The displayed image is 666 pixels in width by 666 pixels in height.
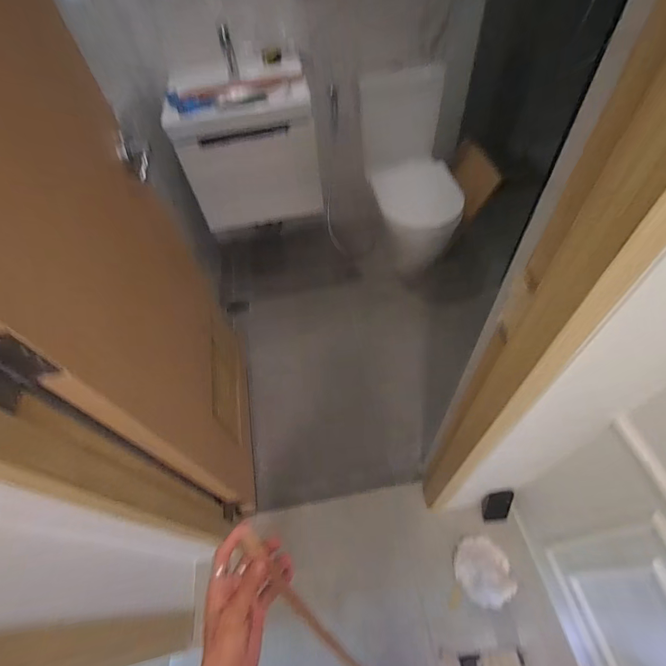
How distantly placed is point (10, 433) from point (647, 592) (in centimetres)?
112.4

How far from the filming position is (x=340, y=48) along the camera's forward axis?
1.70 m

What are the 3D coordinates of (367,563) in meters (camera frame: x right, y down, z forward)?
(0.116, 0.781, 1.224)

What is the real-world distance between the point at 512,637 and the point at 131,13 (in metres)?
2.59

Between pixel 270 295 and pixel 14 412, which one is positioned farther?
pixel 270 295

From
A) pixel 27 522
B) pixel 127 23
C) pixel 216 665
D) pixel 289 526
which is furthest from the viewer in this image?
pixel 127 23

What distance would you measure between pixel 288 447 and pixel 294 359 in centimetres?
47.6

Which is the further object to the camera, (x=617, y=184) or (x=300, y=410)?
(x=300, y=410)

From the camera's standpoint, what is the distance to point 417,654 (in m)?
1.05

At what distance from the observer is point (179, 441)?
81.3cm

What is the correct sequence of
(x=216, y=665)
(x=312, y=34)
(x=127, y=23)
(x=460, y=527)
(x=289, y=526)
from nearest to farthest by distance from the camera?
(x=216, y=665)
(x=460, y=527)
(x=289, y=526)
(x=127, y=23)
(x=312, y=34)

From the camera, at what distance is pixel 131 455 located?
2.209 ft

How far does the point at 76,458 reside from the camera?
0.56m

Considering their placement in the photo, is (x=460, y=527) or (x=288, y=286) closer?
(x=460, y=527)

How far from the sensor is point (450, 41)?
5.478ft

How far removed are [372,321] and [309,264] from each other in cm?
47.0

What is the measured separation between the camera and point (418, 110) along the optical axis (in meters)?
1.70

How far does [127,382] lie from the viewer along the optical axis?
26.28 inches

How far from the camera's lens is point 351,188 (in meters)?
1.90

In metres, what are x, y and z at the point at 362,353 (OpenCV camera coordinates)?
(0.163, 0.111, 1.962)

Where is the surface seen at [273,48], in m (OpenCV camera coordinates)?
(-0.251, -1.206, 1.530)

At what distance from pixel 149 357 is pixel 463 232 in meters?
1.79

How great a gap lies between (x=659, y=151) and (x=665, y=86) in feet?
0.13
